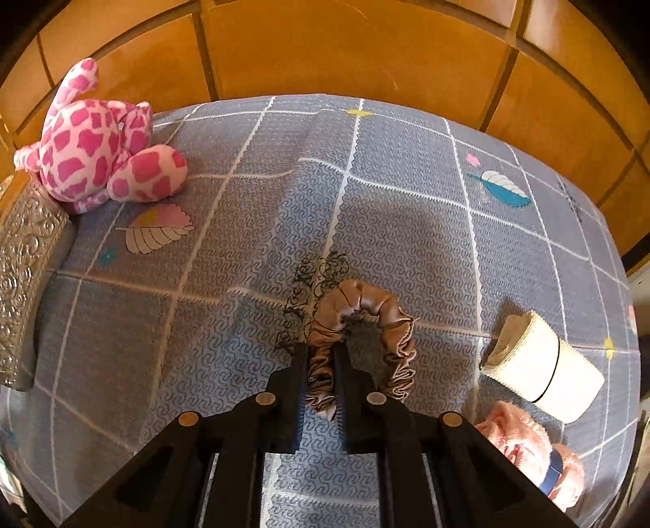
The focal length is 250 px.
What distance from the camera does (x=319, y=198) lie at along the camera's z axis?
166 mm

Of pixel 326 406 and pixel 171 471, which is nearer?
pixel 171 471

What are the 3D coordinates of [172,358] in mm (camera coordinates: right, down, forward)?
(-85, 44, 122)

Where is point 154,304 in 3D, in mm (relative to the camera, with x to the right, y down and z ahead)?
(-106, 14, 135)

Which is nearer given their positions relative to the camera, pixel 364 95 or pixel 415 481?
pixel 415 481

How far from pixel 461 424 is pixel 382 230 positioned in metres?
0.129

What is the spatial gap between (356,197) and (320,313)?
0.318ft

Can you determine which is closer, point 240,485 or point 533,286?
point 240,485

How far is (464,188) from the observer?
0.183 metres

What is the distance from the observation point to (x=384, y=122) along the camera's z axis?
215 mm

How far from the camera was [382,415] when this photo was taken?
0.230 feet

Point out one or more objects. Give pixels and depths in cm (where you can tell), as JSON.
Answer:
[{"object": "grey patterned bedspread", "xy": [243, 243], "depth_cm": 15.5}, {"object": "pink spotted plush", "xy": [97, 150]}, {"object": "embossed silver box", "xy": [24, 276]}, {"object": "cream fabric roll", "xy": [544, 370]}, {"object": "brown satin scrunchie", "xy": [361, 325], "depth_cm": 13.4}, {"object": "wooden headboard", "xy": [345, 48]}]

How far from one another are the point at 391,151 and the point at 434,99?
162 mm

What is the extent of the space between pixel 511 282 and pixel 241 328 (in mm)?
190

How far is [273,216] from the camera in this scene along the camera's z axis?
15.9 centimetres

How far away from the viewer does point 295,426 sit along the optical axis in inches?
2.64

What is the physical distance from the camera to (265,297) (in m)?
0.138

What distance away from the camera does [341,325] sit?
0.118m
